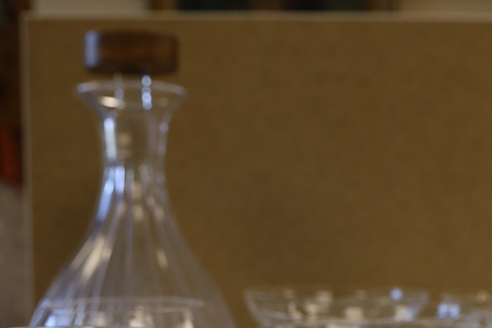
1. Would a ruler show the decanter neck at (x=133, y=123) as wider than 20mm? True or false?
true
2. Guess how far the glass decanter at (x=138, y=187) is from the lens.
The depth is 677mm.
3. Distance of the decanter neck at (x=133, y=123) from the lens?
Estimated at 670mm.
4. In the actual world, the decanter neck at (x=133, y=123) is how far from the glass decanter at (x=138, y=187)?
I get 26mm.
